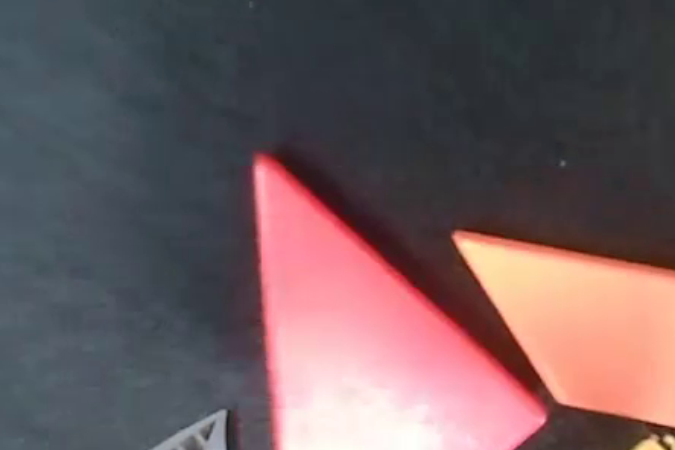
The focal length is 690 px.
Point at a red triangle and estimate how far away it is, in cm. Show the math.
Pixel: (362, 412)
Edges: (271, 391), (508, 372)
Size in pixels = √((508 - 271)² + (391 - 372)²) = 238 px
Physical size ≈ 4.3 cm
Depth = focal length × physical size / size in pixels = 690 × 4.3 / 238 = 12.5 cm
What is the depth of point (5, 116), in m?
0.118
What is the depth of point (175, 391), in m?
0.133
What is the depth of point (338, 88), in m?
0.109
